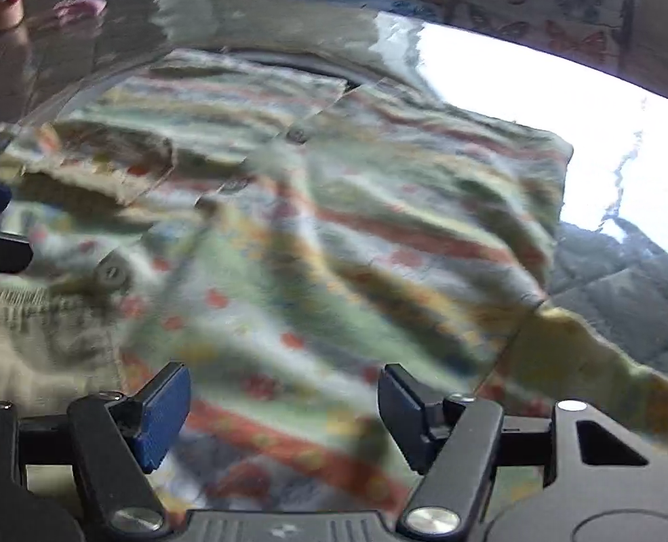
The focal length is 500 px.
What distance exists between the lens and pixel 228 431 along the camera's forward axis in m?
0.15

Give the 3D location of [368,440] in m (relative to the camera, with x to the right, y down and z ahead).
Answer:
(0.012, 0.055, 0.158)

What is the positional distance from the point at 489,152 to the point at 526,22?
1.47 metres

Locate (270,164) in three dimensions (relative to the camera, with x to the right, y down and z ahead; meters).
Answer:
(-0.035, -0.060, 0.276)

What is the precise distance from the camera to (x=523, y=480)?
142 millimetres

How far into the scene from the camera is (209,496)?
0.14 metres

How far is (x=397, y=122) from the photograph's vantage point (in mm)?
338

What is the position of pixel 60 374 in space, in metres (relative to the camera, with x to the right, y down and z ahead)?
(-0.096, 0.038, 0.158)

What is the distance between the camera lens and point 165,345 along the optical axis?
0.17 meters

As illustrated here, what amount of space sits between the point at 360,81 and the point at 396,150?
0.11m

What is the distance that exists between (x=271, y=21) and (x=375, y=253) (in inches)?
15.21

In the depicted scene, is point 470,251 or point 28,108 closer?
point 470,251

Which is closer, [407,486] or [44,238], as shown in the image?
[407,486]

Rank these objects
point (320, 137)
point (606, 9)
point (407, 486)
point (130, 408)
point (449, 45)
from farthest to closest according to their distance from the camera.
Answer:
point (606, 9) > point (449, 45) > point (320, 137) > point (407, 486) > point (130, 408)

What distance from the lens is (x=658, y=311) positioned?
0.735ft

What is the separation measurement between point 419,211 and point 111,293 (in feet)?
0.51

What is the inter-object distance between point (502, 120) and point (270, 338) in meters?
0.26

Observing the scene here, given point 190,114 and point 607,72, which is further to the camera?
point 607,72

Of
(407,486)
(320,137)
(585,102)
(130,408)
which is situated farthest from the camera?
(585,102)

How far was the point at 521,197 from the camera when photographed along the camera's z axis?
0.888 feet

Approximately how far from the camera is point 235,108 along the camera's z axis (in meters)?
0.34

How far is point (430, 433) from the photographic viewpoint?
0.297 ft

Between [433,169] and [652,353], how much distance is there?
16.3cm
